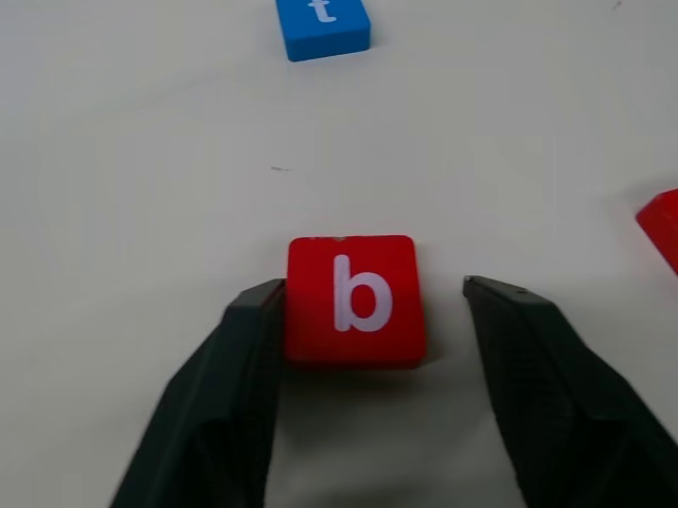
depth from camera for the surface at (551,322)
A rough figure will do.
7 cm or so.
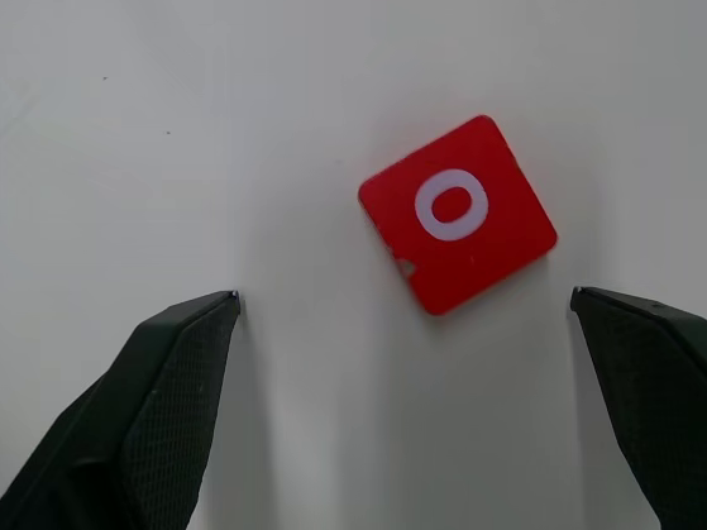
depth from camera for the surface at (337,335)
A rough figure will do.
12 cm or so.
